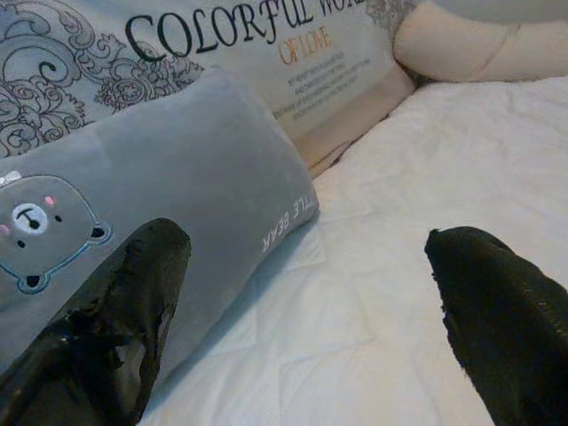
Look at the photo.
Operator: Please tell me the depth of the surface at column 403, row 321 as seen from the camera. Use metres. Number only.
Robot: 0.324
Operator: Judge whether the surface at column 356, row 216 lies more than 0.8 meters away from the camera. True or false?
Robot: False
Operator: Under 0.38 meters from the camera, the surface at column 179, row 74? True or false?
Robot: False
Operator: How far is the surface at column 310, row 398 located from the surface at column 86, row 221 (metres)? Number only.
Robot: 0.219
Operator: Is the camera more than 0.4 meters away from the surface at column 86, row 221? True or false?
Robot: False
